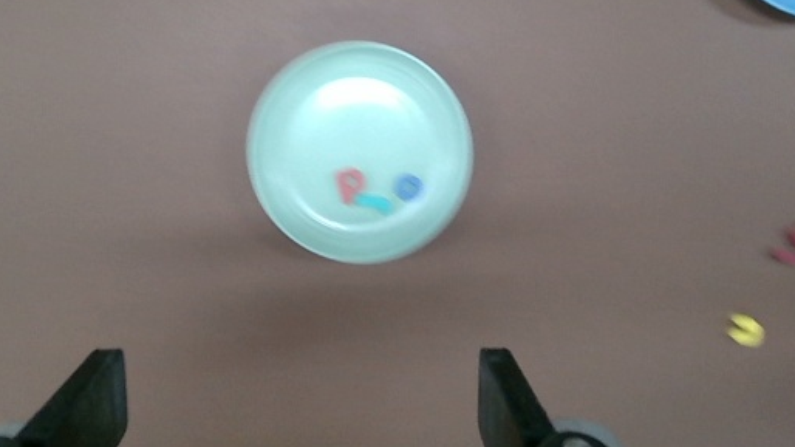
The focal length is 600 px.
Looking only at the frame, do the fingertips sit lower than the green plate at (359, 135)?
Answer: yes
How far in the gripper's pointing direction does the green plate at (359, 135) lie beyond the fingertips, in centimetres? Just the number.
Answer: 39.5
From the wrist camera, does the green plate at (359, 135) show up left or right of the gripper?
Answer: right
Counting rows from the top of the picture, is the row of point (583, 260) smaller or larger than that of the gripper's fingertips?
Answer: smaller
